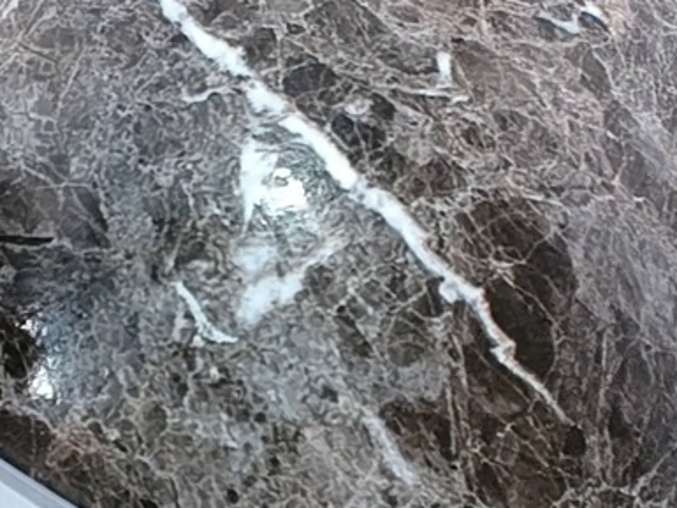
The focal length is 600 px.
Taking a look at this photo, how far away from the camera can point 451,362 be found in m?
0.12

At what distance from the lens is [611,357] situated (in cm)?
12.4

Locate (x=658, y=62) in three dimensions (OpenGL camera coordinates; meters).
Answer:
(0.092, 0.055, -0.151)

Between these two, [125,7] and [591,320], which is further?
[125,7]

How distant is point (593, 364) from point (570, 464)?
0.02 meters

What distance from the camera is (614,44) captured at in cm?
15.2

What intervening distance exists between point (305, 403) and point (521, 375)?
0.05 metres

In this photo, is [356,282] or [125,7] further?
[125,7]

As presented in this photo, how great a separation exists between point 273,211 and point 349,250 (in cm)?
1.9

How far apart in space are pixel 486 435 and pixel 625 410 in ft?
0.11

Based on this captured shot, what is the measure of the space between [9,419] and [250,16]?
119 mm

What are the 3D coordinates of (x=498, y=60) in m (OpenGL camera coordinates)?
(0.042, 0.050, -0.149)

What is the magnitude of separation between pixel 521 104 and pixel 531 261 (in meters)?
0.04

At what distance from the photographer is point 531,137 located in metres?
0.14

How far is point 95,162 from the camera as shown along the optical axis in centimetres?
13.8

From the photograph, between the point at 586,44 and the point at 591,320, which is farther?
the point at 586,44

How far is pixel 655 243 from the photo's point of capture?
0.437 feet

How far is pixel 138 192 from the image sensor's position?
136mm

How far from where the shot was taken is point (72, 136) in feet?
0.46

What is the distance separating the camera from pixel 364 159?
13.9 cm

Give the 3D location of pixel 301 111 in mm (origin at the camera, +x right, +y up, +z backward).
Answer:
(-8, 34, -143)
